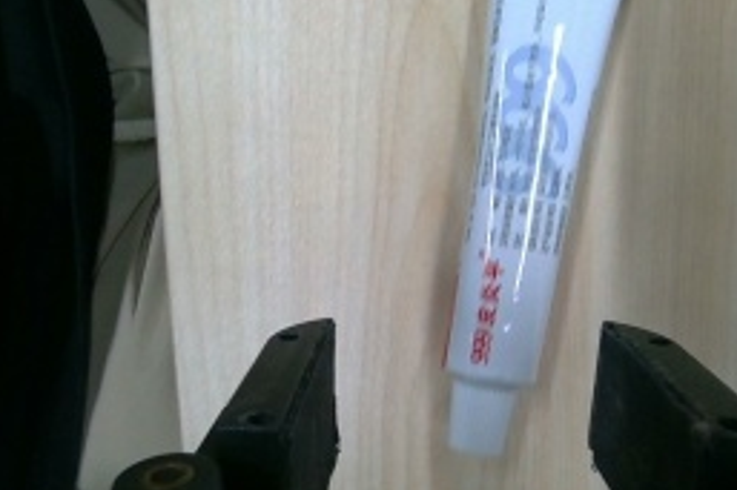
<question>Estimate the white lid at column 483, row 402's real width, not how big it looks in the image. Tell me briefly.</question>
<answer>Maybe 0.014 m.</answer>
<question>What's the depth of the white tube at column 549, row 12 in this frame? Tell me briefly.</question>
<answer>Estimated at 0.131 m.</answer>
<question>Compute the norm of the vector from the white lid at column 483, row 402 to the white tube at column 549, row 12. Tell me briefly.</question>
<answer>About 0.087 m, straight-line.</answer>
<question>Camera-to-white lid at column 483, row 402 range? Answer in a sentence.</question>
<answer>The camera is 0.149 m from the white lid at column 483, row 402.</answer>
